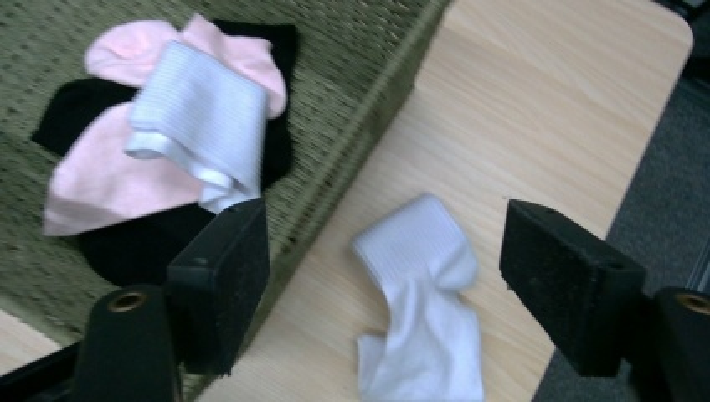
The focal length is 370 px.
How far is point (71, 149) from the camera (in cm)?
27.1
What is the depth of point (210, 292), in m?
0.066
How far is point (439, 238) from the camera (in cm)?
26.3
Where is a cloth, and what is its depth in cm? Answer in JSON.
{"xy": [198, 119], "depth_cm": 23.8}
